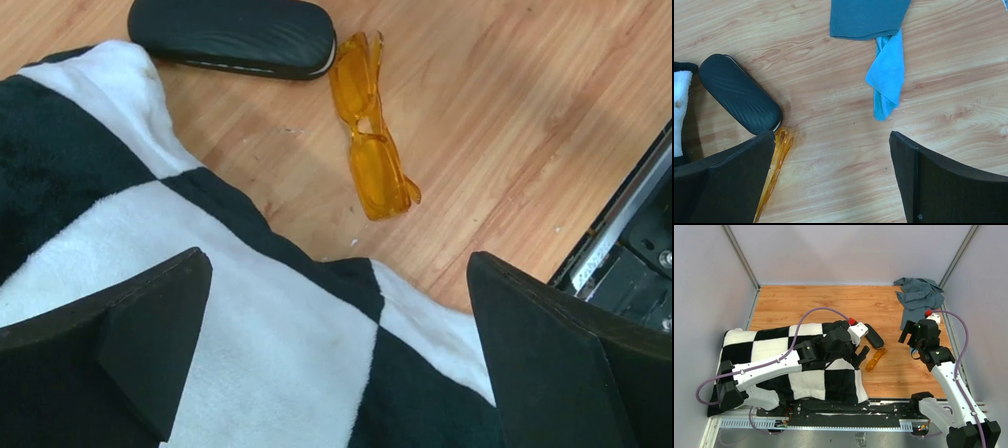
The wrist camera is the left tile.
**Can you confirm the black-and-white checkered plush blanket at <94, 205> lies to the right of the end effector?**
No.

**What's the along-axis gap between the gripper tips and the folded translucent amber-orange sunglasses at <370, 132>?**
0.187 metres.

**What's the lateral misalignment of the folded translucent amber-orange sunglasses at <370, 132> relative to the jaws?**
Right by 0.022 metres.

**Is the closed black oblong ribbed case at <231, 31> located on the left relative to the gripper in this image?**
Yes.

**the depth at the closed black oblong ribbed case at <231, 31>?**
0.346 metres.

